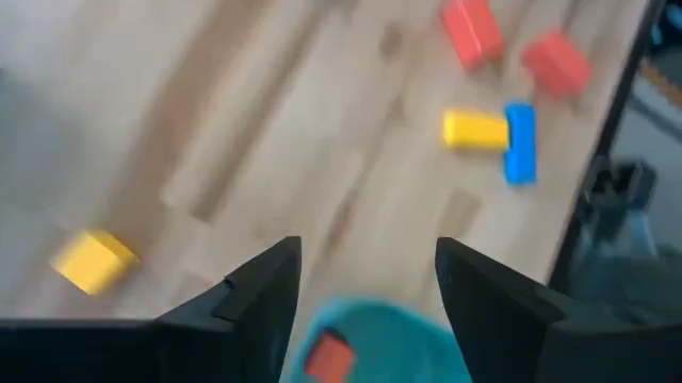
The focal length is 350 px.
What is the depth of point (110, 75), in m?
0.270
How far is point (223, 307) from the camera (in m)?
0.062
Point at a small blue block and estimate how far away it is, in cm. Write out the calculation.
Location: (519, 155)
Endpoints: (519, 103), (520, 184)
Size in pixels = √((520 − 519)² + (184 − 103)²) = 81 px
Actual size ≈ 8.0 cm
Distance = focal length × actual size ÷ size in pixels = 350 × 8.0 ÷ 81 = 34.6 cm
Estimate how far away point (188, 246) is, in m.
0.280
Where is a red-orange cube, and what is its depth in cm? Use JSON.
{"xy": [472, 27], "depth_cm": 31.6}
